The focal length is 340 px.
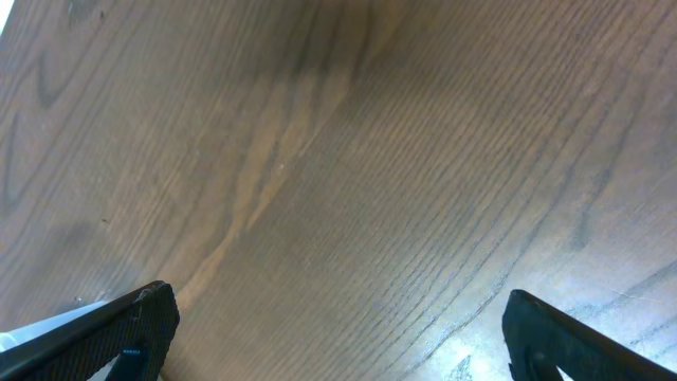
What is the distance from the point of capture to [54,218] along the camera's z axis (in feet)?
1.17

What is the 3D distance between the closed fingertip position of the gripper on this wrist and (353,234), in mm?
160

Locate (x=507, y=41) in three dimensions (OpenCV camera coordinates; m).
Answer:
(0.107, -0.092, 0.213)

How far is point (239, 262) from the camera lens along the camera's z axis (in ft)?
0.95

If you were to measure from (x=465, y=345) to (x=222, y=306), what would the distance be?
0.651ft

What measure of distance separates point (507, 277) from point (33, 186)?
462 mm

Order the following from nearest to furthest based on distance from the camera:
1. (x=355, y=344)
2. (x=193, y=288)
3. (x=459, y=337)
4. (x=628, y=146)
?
(x=628, y=146) → (x=459, y=337) → (x=355, y=344) → (x=193, y=288)

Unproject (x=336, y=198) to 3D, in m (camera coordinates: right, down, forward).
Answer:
(0.001, 0.007, 0.256)

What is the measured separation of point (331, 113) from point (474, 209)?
0.393 ft

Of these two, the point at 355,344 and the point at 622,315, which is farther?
the point at 355,344

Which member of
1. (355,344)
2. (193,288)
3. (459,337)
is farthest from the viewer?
(193,288)

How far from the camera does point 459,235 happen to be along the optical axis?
9.08 inches

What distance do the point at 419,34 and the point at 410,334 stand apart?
210mm

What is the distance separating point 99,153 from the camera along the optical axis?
0.33 metres

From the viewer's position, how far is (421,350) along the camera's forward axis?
9.65 inches

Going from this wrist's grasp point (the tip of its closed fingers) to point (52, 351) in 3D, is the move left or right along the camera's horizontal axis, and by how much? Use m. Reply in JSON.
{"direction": "left", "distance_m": 0.050}

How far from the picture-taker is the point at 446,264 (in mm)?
235

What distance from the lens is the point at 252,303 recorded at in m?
0.29

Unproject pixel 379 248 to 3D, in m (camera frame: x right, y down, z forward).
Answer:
(0.032, 0.043, 0.249)

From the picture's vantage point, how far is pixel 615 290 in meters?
0.20

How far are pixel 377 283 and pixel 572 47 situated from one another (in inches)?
7.70

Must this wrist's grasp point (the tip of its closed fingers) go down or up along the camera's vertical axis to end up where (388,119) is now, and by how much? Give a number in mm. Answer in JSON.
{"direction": "up", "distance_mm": 84}

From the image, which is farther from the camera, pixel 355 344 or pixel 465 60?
pixel 355 344

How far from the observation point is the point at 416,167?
0.24m

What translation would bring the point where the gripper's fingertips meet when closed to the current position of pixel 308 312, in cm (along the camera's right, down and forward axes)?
(-2.1, 6.3, 17.7)

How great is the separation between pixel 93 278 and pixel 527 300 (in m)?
0.40
